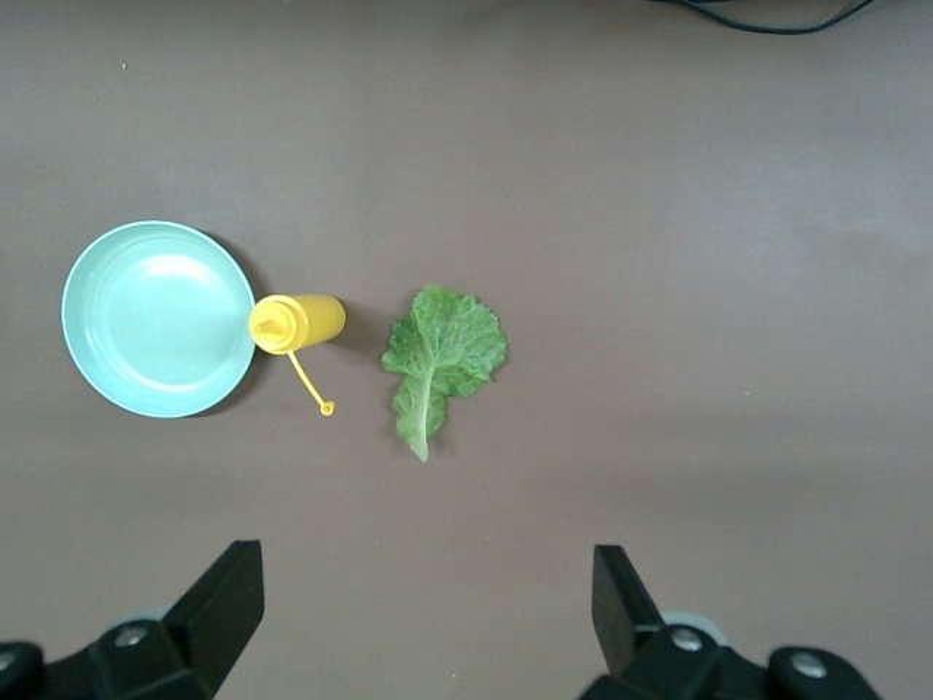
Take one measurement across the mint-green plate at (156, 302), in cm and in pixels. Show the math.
Physical size ≈ 19.7 cm
Opposite edges: (158, 222), (158, 416)
Size in the image = 416 - 222 = 194 px
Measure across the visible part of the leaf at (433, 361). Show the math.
Physical size ≈ 14.0 cm
Opposite edges: (395, 410), (480, 303)
Size in the image = sqrt((480 - 395)^2 + (410 - 303)^2) = 137 px
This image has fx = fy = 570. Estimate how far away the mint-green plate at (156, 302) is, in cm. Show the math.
Distance = focal length * physical size / size in the image = 570 * 19.7 / 194 = 57.9 cm
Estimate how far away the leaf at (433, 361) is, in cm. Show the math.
Distance = focal length * physical size / size in the image = 570 * 14.0 / 137 = 58.2 cm
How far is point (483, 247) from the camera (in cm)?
57.5
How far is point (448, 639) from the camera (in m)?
0.628
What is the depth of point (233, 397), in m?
0.598
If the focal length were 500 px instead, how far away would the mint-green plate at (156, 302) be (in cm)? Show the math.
Distance = focal length * physical size / size in the image = 500 * 19.7 / 194 = 50.8 cm
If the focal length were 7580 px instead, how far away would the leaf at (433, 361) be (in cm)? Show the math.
Distance = focal length * physical size / size in the image = 7580 * 14.0 / 137 = 774.6 cm
